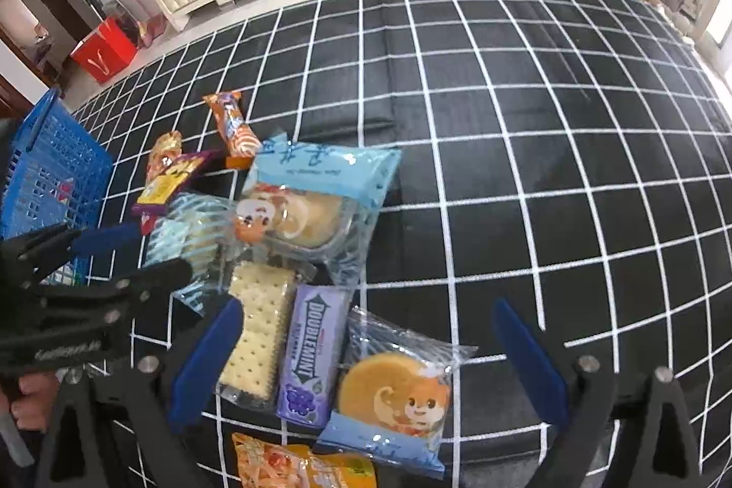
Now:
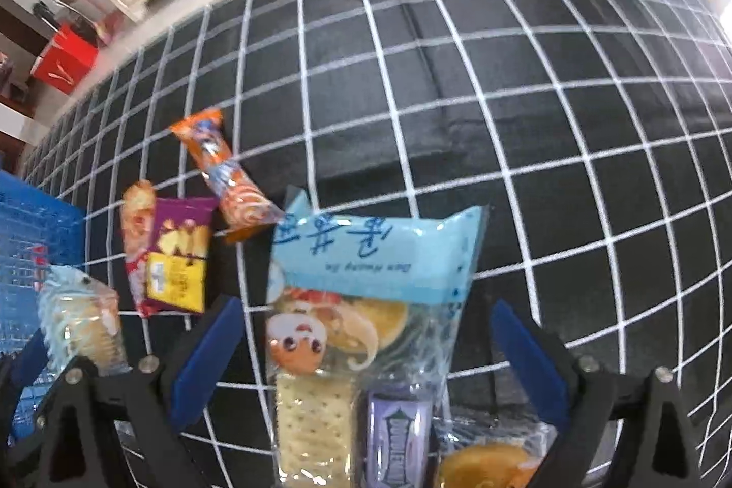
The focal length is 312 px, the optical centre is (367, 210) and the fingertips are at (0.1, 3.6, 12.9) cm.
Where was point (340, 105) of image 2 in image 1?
[327, 93]
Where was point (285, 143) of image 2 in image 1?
[283, 115]
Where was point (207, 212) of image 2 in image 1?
[216, 157]
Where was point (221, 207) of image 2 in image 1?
[229, 145]
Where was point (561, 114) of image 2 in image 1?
[489, 105]
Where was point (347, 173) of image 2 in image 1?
[321, 135]
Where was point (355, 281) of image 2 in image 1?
[303, 180]
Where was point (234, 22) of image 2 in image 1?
[263, 34]
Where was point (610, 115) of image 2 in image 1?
[536, 108]
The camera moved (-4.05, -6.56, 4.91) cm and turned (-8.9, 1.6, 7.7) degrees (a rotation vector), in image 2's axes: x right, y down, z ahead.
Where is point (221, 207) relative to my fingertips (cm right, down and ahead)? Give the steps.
In image 1: (229, 145)
Lens distortion: small
With the camera's turn undone = (229, 145) rotated by (8.9, -1.6, -7.7) degrees = (201, 112)
Shift in y = 112 - 207 = -95 px
Pixels from centre = 112 - 210 = -98 px
Depth = (focal length * move down - pixels from centre * move ahead) / shift = (312 * (-6.56) - (-98) * 4.91) / (-95) = (-2046.72 - (-481.18)) / (-95) = -1565.54 / (-95) = 16.5 cm
Right of the camera ≈ -8.3 cm
Down from the camera ≈ -0.1 cm
Offset = (right, down, depth) - fingertips = (-8.3, -0.1, 16.5) - (0.1, 3.6, 12.9) = (-8.4, -3.7, 3.6) cm
Would the fingertips close on that exact spot? no
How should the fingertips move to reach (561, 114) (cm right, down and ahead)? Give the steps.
In image 1: (489, 105)
Lens distortion: too large to triangulate
Depth by eye ≈ 14.8 cm
Right of the camera ≈ 11.2 cm
Down from the camera ≈ -5.5 cm
Offset = (right, down, depth) - fingertips = (11.2, -5.5, 14.8) - (0.1, 3.6, 12.9) = (11.1, -9.1, 1.9) cm
Would the fingertips close on that exact spot? no
